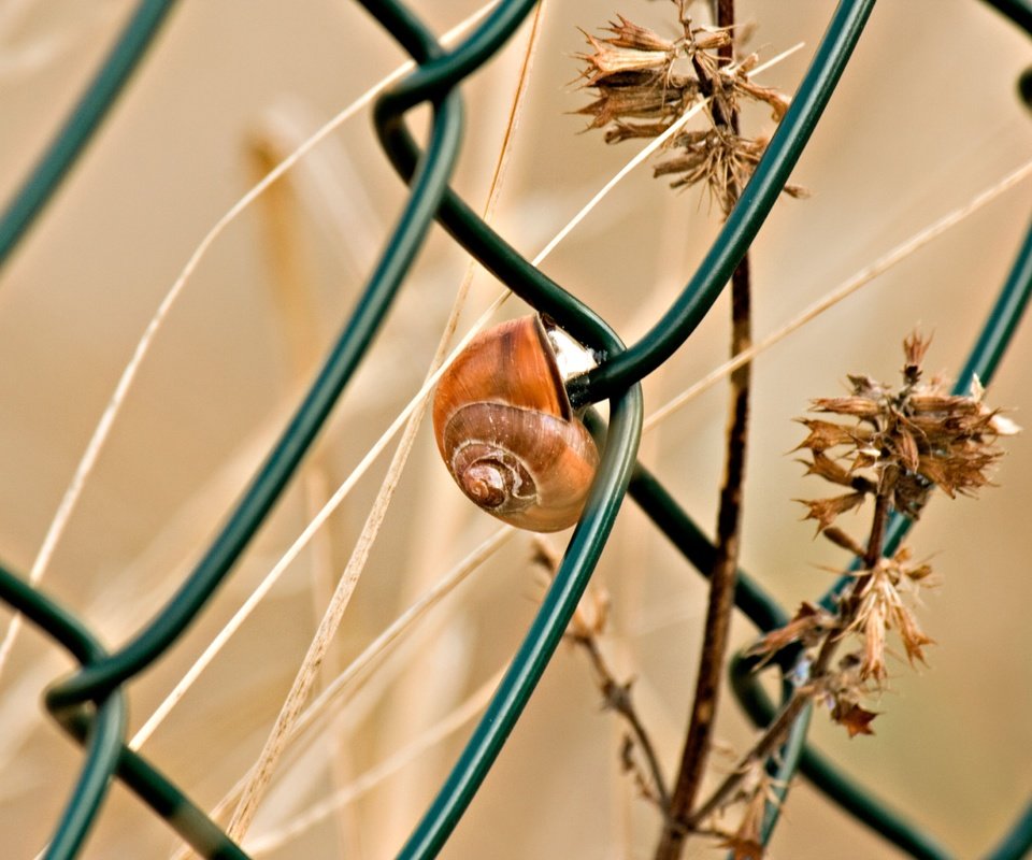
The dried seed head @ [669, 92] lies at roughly 19 cm from the camera.
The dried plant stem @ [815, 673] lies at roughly 20 cm from the camera.
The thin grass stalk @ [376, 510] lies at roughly 18 cm from the camera.
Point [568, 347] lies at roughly 19 cm from the camera.
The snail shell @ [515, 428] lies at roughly 19 cm from the camera.
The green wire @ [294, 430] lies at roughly 16 cm from the camera.
